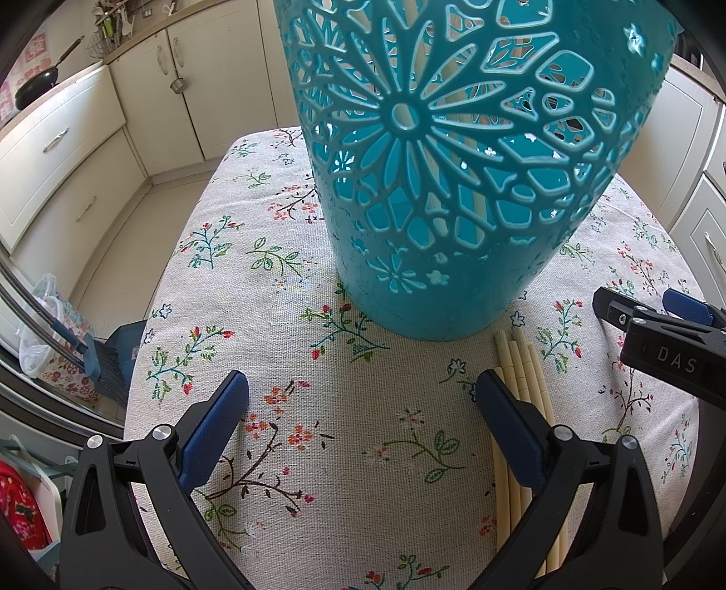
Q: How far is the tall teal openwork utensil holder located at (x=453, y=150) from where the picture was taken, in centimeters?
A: 4.7 cm
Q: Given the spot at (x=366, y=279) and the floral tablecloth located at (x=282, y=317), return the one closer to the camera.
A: the spot at (x=366, y=279)
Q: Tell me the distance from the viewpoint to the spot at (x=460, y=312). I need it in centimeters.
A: 10.2 cm
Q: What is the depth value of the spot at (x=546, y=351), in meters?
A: 0.120 m
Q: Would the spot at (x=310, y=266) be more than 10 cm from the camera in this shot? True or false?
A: true
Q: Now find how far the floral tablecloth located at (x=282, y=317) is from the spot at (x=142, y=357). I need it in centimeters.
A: 8.7 cm
